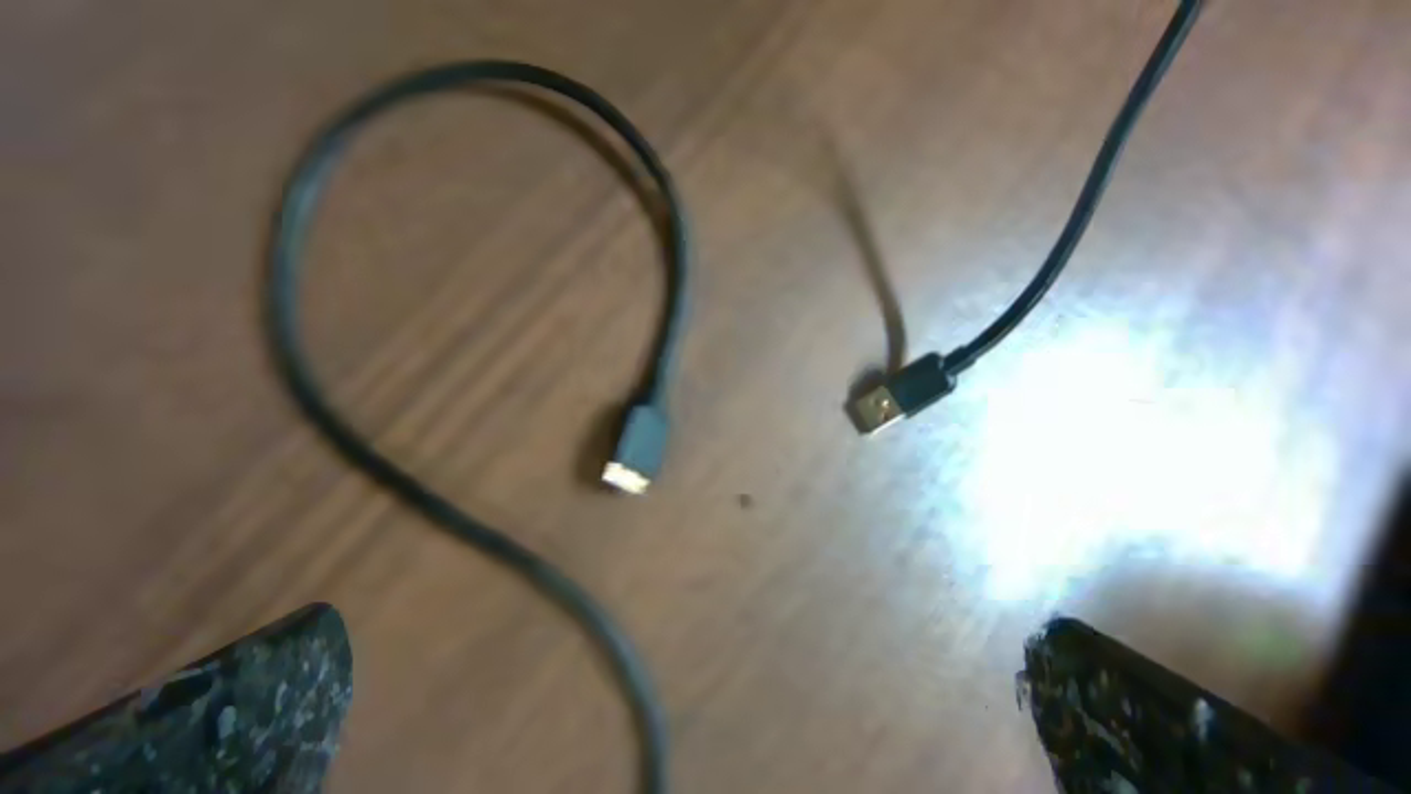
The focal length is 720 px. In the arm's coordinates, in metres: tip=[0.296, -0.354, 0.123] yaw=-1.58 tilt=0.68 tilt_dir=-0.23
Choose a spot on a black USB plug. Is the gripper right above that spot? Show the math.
Black USB plug: at (918, 384)
Going straight down, the gripper lands at: (629, 591)
Error right in the image ≈ 0.098 m
Error up in the image ≈ 0.070 m
Image right, in the arm's axes = (cos(yaw), sin(yaw)) = (cos(-1.58), sin(-1.58)) = (-0.009, -1.000)
Image up, in the arm's axes = (-sin(yaw), cos(yaw)) = (1.000, -0.009)
Move = error right × image right + error up × image up = 0.098 × (-0.009, -1.000) + 0.070 × (1.000, -0.009) = (0.069, -0.099) m
New position = tip + move = (0.296, -0.354) + (0.069, -0.099) = (0.365, -0.453) m
Distance to move = √(0.069² + (-0.099)²) = 0.121 m
Lined up (within 0.02 m)? 0.121 ≥ 0.02, so no
